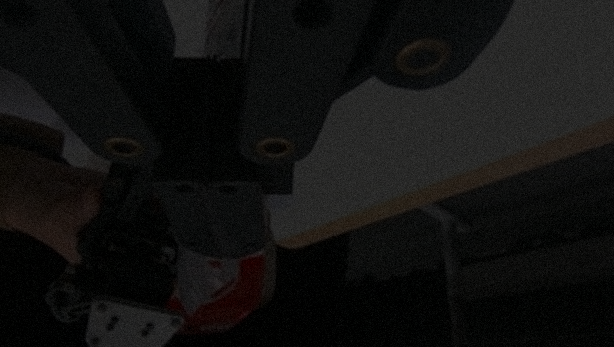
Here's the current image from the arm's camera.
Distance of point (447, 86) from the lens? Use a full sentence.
The camera is separated from point (447, 86) by 448 millimeters.
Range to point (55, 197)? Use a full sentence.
The distance between the lens and point (55, 197) is 313 millimeters.
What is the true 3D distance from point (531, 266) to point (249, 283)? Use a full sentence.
From point (531, 266) to point (249, 283) it is 1610 millimeters.
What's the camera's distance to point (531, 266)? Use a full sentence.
The distance from the camera to point (531, 266) is 1823 millimeters.
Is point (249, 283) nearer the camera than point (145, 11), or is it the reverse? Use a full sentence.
For point (249, 283) versus point (145, 11), closer to the camera is point (145, 11).
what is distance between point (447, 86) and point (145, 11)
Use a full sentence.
The actual distance between point (447, 86) and point (145, 11) is close to 405 millimeters.
